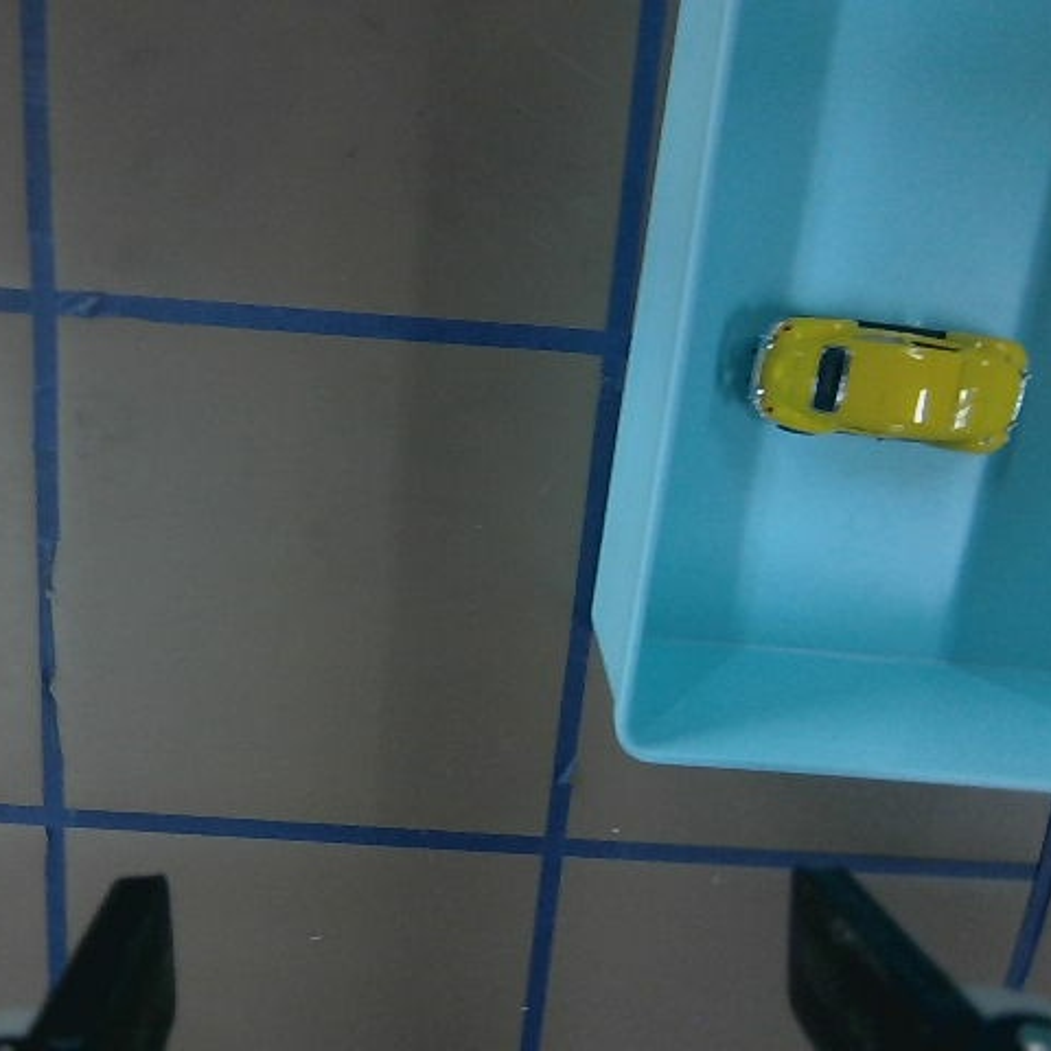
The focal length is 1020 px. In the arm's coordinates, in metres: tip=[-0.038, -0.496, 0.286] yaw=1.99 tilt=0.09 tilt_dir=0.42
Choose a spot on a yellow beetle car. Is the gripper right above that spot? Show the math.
Yellow beetle car: at (828, 373)
Where the gripper would land: (427, 523)
Offset right in the picture ≈ 0.156 m
Offset up in the picture ≈ 0.065 m
Picture right, in the arm's axes = (cos(yaw), sin(yaw)) = (cos(1.99), sin(1.99)) = (-0.407, 0.913)
Picture up, in the arm's axes = (-sin(yaw), cos(yaw)) = (-0.913, -0.407)
Move = offset right × picture right + offset up × picture up = 0.156 × (-0.407, 0.913) + 0.065 × (-0.913, -0.407) = (-0.123, 0.116) m
Target = tip + move = (-0.038, -0.496) + (-0.123, 0.116) = (-0.161, -0.380) m
Distance to move = √((-0.123)² + 0.116²) = 0.169 m
Lined up (within 0.02 m)? 0.169 ≥ 0.02, so no
